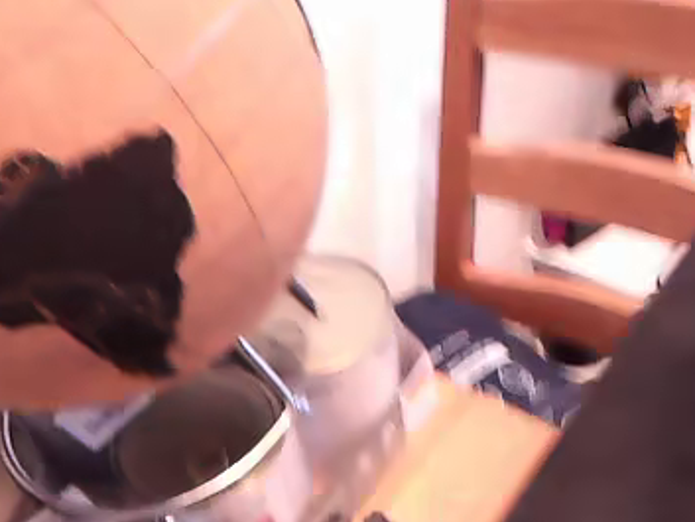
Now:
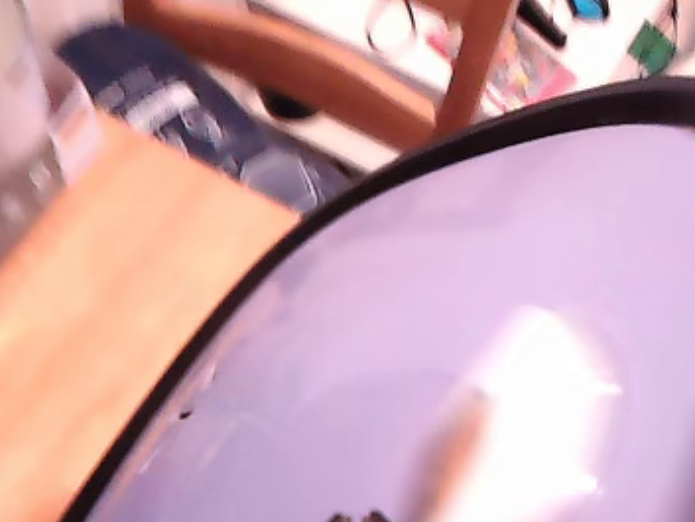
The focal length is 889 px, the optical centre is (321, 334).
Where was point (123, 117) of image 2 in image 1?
[446, 374]
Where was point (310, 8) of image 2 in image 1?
[596, 265]
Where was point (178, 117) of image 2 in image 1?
[495, 372]
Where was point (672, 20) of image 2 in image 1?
out of view
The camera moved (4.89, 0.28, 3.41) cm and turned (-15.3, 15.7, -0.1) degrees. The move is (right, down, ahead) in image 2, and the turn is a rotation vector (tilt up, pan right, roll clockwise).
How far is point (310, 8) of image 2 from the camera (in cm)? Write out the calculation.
In image 1: (596, 265)
Lens distortion: small
With the camera's turn undone = (596, 265) rotated by (15.3, -15.7, 0.1) degrees = (351, 23)
Parallax in x = 351 − 310 = 41 px
Pixels from centre = 351 − 321 = 30 px
Depth = (focal length × move right − pixels from centre × move ahead) / parallax = (889 × 4.89 − 30 × 3.41) / 41 = (4347.21 − 102.3) / 41 = 4244.91 / 41 = 103.5 cm
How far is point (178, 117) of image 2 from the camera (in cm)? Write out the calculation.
In image 1: (495, 372)
Lens distortion: small
With the camera's turn undone = (495, 372) rotated by (15.3, -15.7, 0.1) degrees = (249, 131)
Parallax in x = 249 − 178 = 71 px
Pixels from centre = 249 − 321 = -72 px
Depth = (focal length × move right − pixels from centre × move ahead) / parallax = (889 × 4.89 − (-72) × 3.41) / 71 = (4347.21 − (-245.52)) / 71 = 4592.73 / 71 = 64.7 cm
